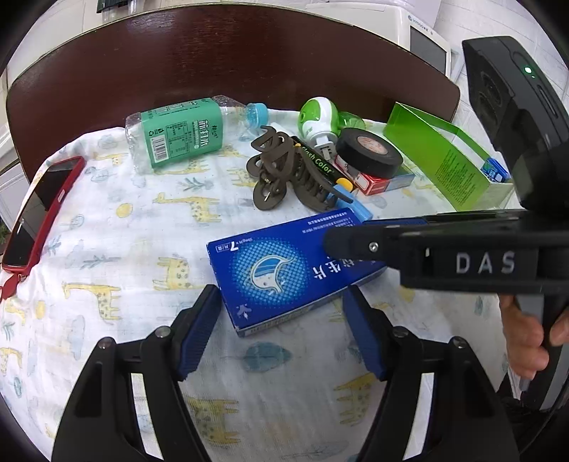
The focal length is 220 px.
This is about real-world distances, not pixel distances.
* **spatial distance the spot at pixel <189, 264> to the spot at pixel <251, 353>:** 6.7 centimeters
* **depth reading for the spot at pixel <211, 349>:** 9.8 centimeters
* **the spot at pixel <468, 180> observed depth:** 20.5 centimeters
* **viewer distance to the spot at pixel <189, 264>:** 12.9 centimeters
* **the spot at pixel <211, 349>–the spot at pixel <468, 180> distance:** 32.7 centimeters
